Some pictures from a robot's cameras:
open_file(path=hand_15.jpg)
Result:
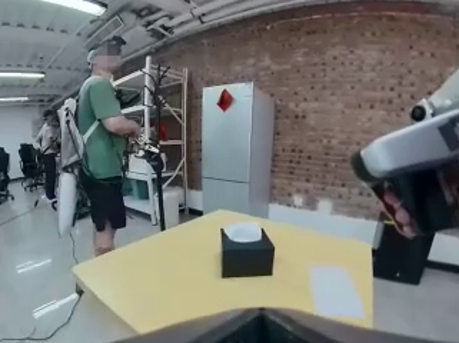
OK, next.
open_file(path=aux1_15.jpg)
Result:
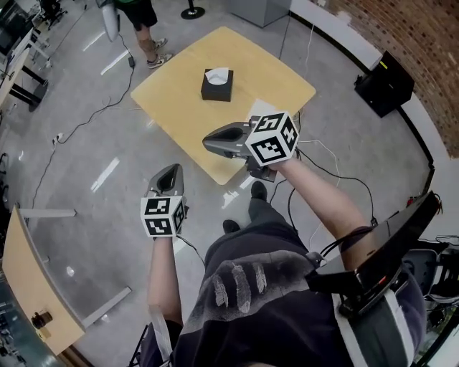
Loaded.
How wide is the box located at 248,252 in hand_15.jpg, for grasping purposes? The box located at 248,252 in hand_15.jpg is approximately 11 centimeters in width.
